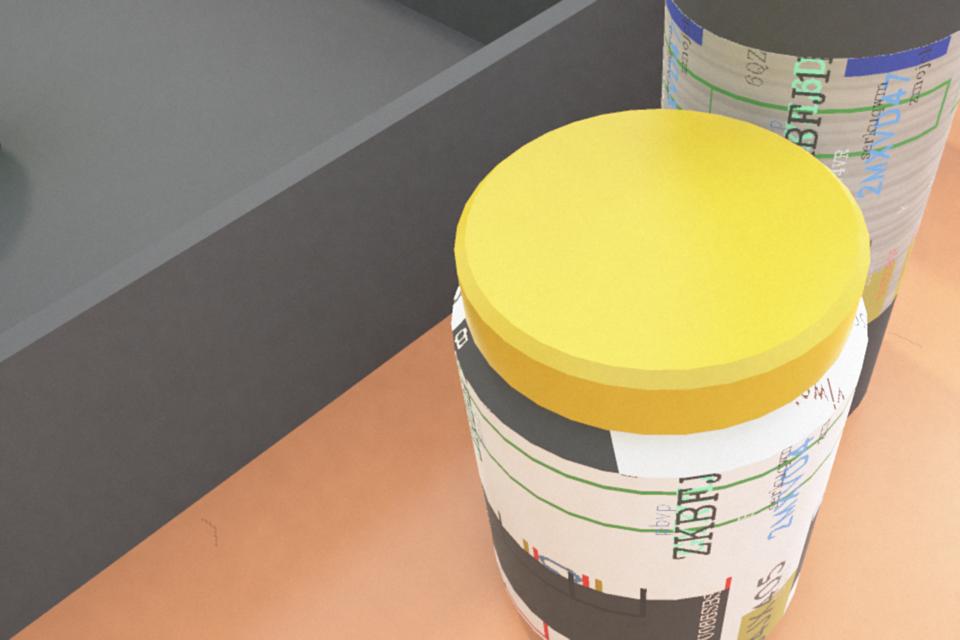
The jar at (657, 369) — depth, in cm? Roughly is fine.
13
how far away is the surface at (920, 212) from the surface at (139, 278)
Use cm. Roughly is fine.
17
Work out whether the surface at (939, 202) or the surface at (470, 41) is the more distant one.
surface at (470, 41)
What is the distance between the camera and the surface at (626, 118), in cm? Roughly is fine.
17
